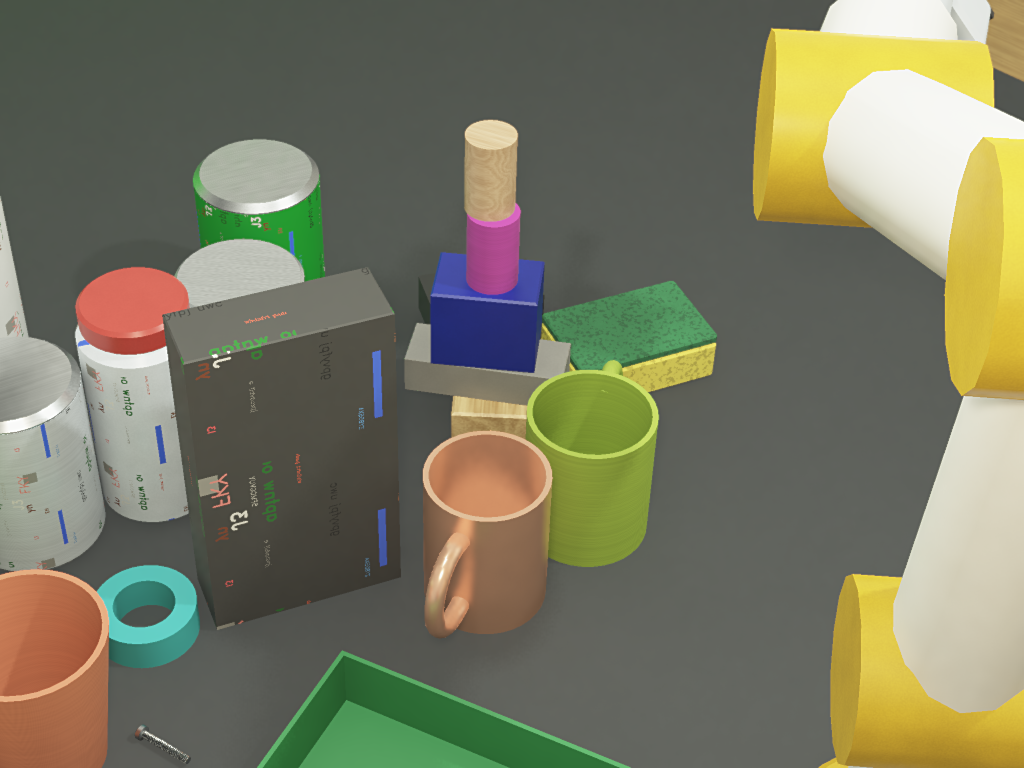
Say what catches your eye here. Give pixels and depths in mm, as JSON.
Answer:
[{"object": "bolt", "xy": [146, 735], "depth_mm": 873}, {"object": "jar", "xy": [132, 390], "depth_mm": 915}]

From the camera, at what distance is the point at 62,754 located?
824 millimetres

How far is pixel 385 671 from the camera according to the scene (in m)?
0.865

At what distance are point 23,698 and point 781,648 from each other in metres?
0.385

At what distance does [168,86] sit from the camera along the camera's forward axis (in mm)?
1320

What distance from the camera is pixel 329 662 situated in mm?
917

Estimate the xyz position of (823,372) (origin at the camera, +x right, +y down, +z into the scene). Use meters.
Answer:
(0.192, -0.007, 1.097)

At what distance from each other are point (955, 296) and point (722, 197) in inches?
26.63

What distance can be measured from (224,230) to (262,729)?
1.006 ft

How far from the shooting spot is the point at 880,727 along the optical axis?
0.697 meters

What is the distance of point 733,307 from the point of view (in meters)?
1.142

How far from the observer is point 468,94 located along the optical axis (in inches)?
52.05

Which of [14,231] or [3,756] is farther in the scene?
[14,231]

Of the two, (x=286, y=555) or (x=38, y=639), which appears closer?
(x=38, y=639)

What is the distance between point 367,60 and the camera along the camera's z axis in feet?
4.442

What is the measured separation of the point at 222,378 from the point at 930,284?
0.536m

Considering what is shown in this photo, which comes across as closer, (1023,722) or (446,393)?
(1023,722)

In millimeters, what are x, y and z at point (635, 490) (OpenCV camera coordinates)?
(65, 56, 945)
